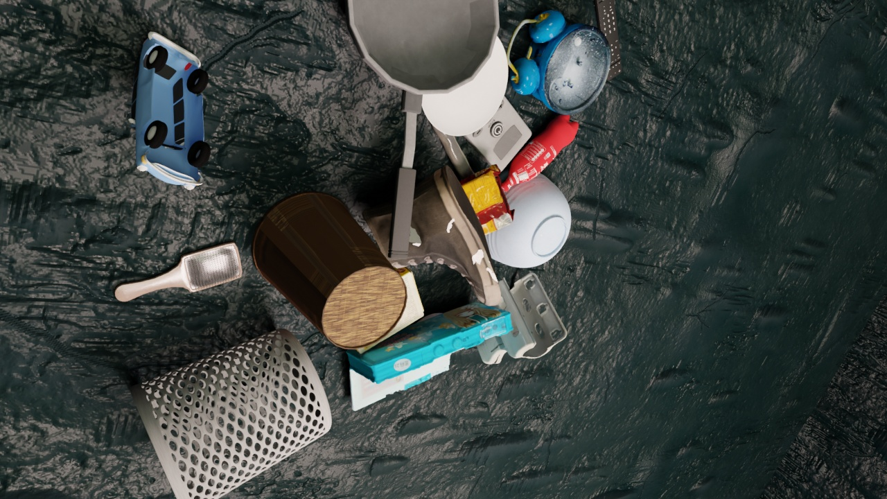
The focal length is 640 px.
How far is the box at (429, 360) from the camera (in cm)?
92.6
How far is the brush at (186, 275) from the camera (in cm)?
70.8
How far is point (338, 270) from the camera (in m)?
0.66
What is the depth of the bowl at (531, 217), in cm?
94.7
